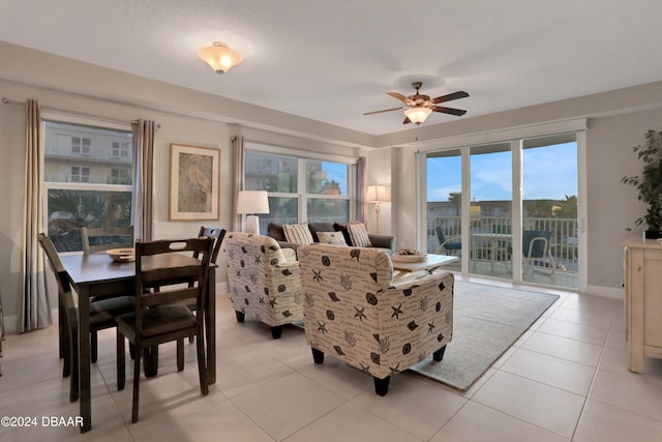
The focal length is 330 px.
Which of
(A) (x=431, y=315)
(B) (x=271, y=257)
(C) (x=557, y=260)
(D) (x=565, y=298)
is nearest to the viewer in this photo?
(A) (x=431, y=315)

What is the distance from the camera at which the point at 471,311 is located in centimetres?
368

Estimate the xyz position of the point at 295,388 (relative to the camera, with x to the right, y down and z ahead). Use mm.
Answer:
(-229, 1075, 2121)

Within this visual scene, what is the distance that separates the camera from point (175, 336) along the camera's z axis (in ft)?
6.37

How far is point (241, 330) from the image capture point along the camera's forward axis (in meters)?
3.13

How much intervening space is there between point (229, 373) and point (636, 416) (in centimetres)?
244

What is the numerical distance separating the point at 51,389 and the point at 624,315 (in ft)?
16.1

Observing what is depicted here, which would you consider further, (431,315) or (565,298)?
(565,298)

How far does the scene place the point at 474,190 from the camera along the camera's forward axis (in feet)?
18.5

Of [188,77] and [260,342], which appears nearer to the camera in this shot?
[260,342]

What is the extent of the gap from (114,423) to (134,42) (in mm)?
2863

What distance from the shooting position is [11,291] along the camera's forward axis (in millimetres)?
3137

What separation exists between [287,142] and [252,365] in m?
3.74

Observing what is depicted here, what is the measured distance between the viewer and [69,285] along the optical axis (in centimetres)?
196

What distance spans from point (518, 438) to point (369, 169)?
18.1 ft

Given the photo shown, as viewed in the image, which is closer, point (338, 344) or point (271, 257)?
point (338, 344)

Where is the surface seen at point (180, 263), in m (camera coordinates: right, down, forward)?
(-0.99, 0.28, 2.18)

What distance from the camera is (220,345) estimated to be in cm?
280

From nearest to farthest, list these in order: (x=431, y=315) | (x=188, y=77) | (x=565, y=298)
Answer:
(x=431, y=315) → (x=188, y=77) → (x=565, y=298)

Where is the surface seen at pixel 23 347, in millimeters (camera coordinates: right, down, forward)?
(-2540, 1041, 2729)

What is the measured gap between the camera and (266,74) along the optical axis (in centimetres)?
348

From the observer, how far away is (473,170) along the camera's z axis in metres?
5.63

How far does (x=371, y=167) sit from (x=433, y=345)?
483cm
